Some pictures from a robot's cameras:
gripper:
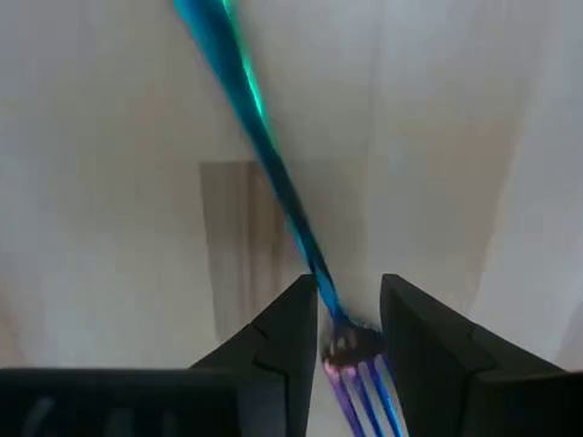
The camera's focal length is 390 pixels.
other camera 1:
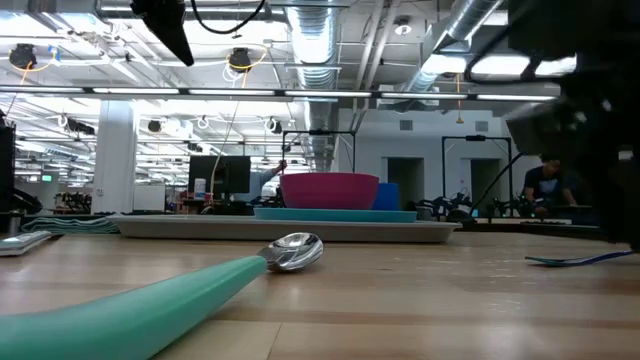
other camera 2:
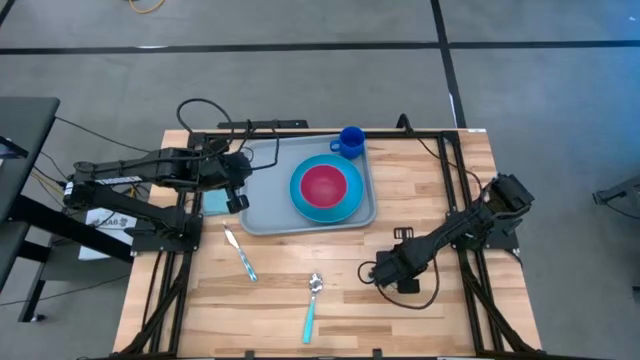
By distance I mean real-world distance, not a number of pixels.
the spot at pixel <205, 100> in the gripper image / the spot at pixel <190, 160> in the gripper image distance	17mm
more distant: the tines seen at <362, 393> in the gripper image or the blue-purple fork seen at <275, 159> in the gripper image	The tines
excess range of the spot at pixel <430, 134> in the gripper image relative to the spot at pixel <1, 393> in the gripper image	75mm
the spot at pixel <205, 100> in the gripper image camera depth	101mm
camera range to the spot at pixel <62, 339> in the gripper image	128mm
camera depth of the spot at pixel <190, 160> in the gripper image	107mm
